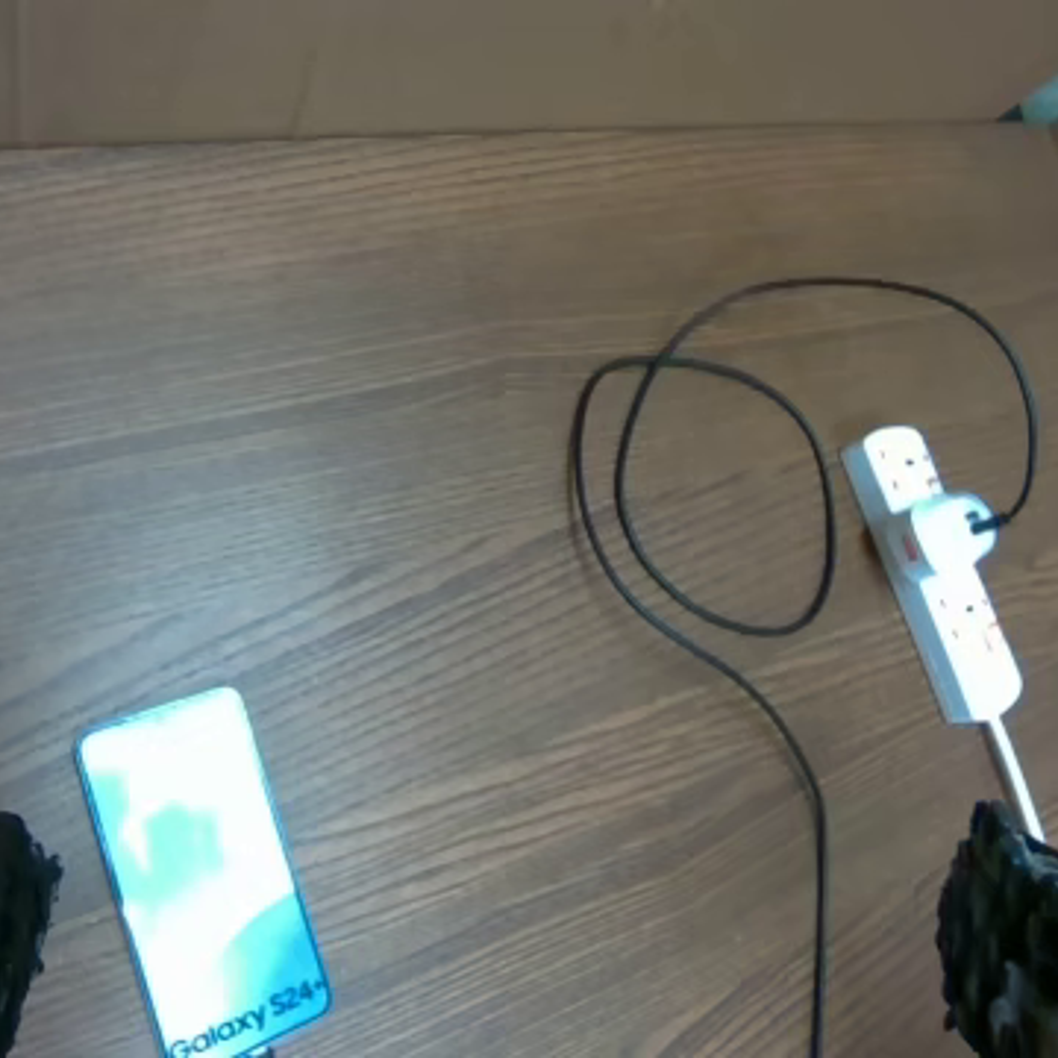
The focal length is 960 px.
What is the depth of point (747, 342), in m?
0.676
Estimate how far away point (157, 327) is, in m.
0.501
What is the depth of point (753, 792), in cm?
58.2
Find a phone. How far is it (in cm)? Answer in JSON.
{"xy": [227, 959], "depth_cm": 43.0}
